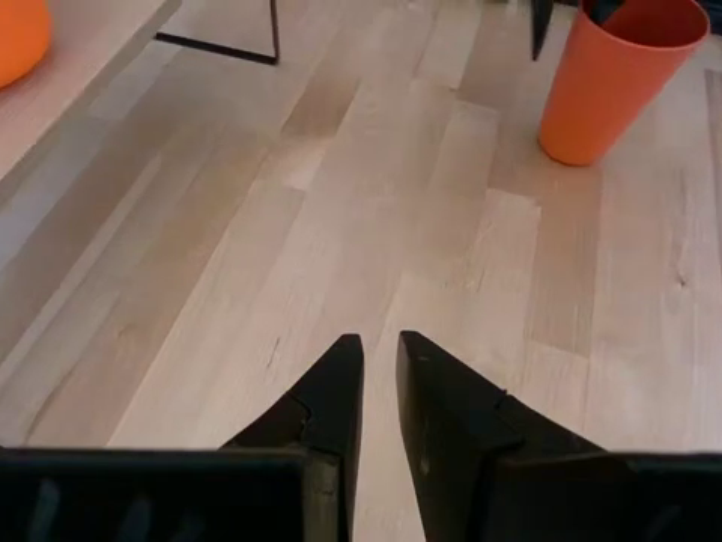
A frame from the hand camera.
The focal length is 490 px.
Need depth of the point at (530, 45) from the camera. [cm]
around 52.7 cm
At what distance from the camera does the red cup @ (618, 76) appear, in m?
around 0.349 m
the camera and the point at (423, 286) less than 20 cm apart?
nope
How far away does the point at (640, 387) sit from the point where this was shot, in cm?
around 33.7 cm
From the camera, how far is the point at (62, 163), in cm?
around 39.7 cm
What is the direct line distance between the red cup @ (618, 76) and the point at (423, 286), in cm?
around 19.9 cm
